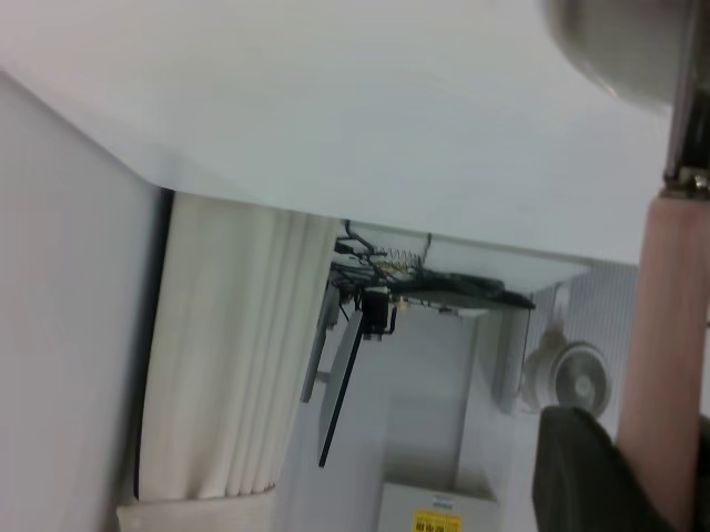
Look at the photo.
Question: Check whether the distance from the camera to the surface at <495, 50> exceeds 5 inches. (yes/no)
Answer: Yes.

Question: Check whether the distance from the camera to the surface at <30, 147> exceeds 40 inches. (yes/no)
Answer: No.

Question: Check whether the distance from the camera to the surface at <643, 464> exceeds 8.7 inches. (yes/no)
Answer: No.

